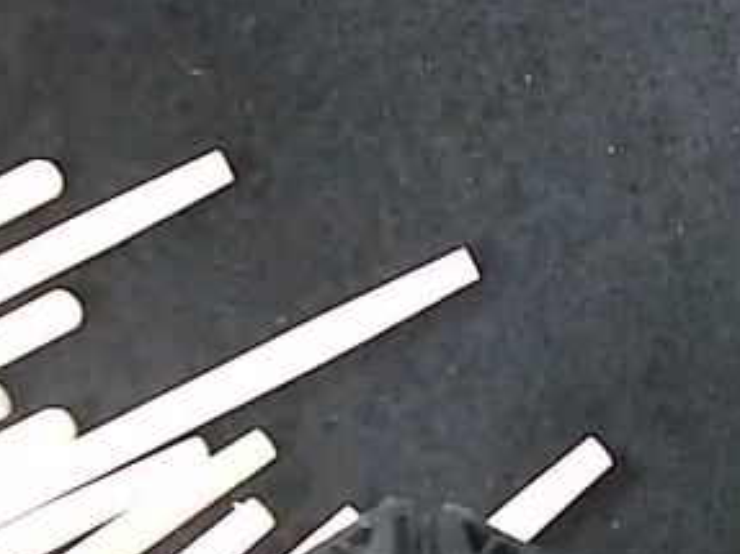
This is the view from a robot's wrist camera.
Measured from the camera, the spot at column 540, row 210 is 157 mm away.
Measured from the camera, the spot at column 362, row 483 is 154 mm away.
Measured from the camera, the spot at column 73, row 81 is 176 mm away.
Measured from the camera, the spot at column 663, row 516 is 145 mm away.
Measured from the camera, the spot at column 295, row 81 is 169 mm away.
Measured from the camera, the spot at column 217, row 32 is 173 mm away.
